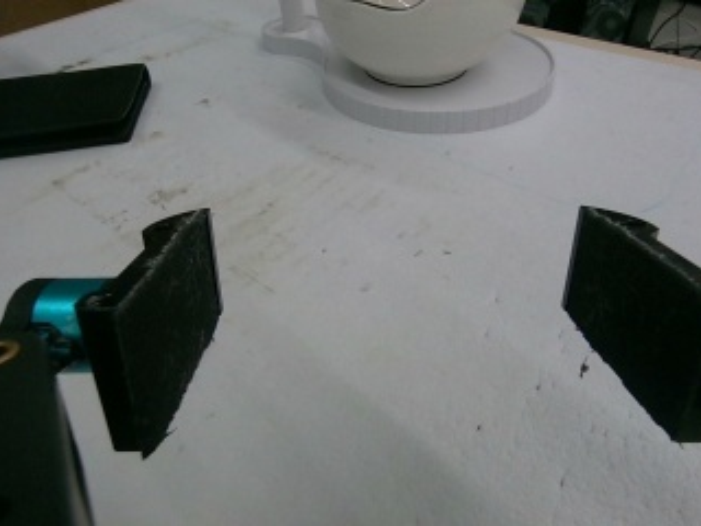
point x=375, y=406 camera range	166 mm.
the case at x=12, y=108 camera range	326 mm.
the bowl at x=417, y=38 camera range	272 mm.
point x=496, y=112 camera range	290 mm.
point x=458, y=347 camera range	181 mm.
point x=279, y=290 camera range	210 mm.
